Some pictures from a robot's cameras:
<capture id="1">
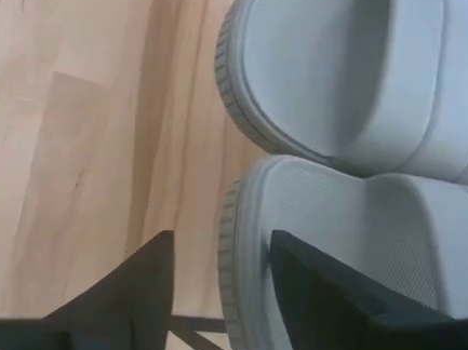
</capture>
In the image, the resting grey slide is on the right.
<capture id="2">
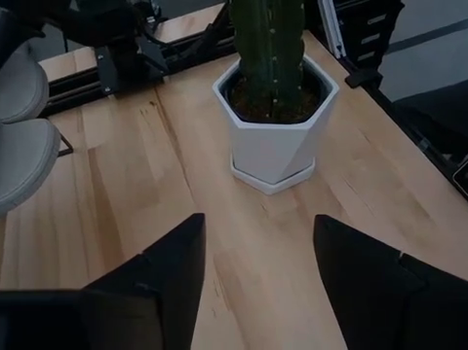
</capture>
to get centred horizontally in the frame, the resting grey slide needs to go right.
